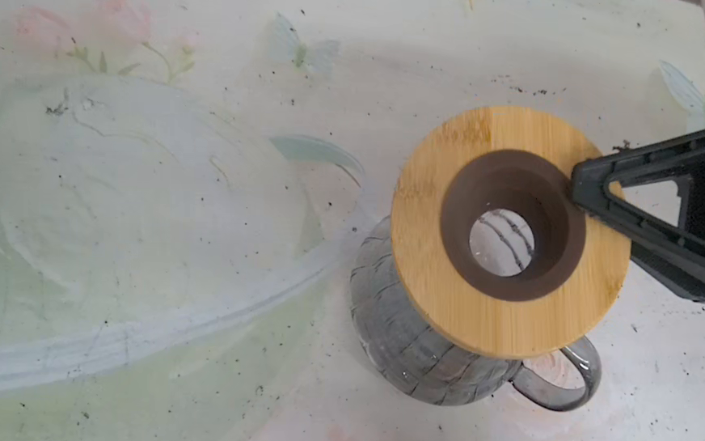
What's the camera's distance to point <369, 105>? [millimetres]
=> Roughly 363 millimetres.
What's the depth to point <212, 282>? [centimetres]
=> Roughly 29.7 centimetres.
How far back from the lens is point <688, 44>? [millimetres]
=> Roughly 487 millimetres.
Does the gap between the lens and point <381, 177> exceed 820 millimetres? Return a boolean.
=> False
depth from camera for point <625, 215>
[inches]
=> Roughly 8.1 inches.
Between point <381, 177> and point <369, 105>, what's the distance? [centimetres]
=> Roughly 4.7 centimetres.
